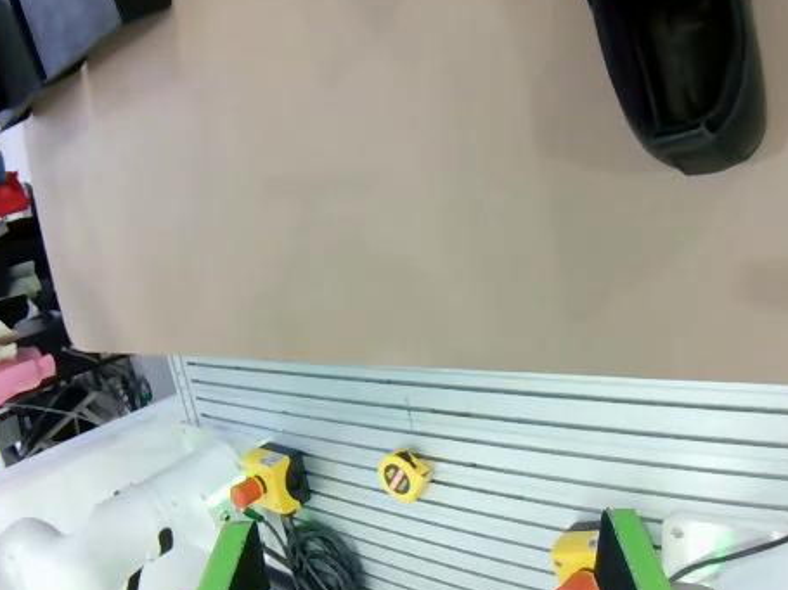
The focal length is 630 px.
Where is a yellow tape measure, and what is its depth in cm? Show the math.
Location: (404, 474)
Edge pixels: (387, 457), (420, 490)
Apparent size = √((420 - 387)² + (490 - 457)²) = 47 px
Physical size ≈ 5.5 cm
Depth = focal length · physical size / apparent size = 630 · 5.5 / 47 = 73.7 cm
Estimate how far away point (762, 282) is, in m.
0.31
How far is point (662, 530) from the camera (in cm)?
54.7
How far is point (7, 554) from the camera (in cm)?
68.6
